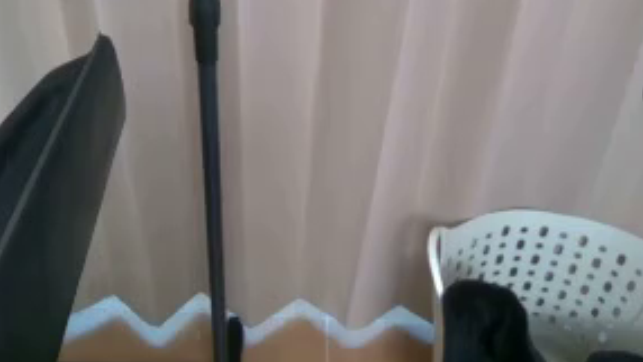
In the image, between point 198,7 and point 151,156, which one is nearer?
point 198,7

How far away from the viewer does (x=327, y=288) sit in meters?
1.457

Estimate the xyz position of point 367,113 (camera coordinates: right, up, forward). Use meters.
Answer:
(0.072, 0.107, 1.138)

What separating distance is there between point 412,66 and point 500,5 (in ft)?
0.500

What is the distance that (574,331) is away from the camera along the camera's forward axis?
143.2 centimetres

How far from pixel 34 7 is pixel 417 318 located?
0.931m

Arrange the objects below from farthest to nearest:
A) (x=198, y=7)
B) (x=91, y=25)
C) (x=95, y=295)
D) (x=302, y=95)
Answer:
(x=95, y=295) → (x=302, y=95) → (x=91, y=25) → (x=198, y=7)

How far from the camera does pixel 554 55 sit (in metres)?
1.060

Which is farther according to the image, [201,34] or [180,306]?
[180,306]

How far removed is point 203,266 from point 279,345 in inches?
8.47

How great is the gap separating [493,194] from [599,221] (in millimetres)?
208

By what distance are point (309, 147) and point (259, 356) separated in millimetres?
453

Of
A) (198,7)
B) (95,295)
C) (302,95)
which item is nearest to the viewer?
(198,7)

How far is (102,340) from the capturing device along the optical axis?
1.463m

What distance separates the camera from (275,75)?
1.099 m

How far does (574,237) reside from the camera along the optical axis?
133.2 centimetres

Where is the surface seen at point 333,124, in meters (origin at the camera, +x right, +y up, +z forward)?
(0.020, 0.094, 1.201)

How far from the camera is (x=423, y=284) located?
1442 millimetres

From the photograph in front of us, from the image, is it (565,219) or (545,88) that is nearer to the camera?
(545,88)

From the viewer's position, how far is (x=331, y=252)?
4.556 ft

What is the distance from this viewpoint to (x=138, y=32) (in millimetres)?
1050

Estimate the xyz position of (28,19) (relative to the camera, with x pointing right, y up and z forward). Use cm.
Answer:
(-42.0, 23.2, 103.5)

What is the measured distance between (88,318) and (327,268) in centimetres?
48.5
